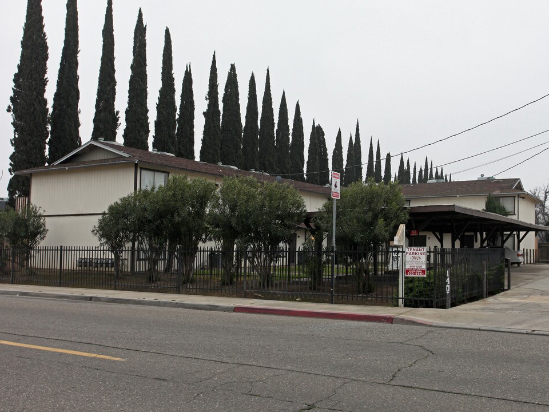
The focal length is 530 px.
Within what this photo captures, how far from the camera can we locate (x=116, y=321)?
453 inches

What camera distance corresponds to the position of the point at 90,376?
653 cm

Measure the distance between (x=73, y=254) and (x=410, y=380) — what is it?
22.2 m

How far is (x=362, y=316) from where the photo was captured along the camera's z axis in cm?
1248

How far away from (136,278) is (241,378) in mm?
14864

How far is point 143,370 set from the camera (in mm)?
6859

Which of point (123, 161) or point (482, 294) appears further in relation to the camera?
point (123, 161)

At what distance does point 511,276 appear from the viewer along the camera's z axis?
2744cm

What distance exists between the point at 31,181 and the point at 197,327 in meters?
25.0

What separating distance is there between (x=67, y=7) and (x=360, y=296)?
38447mm

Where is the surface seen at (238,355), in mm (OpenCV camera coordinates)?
(-538, 2217, 7941)

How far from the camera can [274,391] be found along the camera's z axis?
591 cm

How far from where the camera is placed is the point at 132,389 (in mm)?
5924

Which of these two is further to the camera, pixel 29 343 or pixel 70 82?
pixel 70 82

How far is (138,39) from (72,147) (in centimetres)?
1277

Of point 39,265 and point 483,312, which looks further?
point 39,265

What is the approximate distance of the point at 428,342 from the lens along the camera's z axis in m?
9.19

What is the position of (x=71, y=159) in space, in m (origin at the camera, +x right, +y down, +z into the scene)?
(-11.78, -2.70, 31.34)

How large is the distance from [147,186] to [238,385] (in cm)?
2257

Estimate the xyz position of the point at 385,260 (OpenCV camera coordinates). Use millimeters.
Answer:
(3186, 1548, 15114)

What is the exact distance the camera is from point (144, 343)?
8824mm

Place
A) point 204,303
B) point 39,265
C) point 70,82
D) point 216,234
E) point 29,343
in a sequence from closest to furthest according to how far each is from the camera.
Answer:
point 29,343
point 204,303
point 216,234
point 39,265
point 70,82

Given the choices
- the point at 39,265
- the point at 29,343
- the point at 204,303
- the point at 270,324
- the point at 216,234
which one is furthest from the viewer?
the point at 39,265
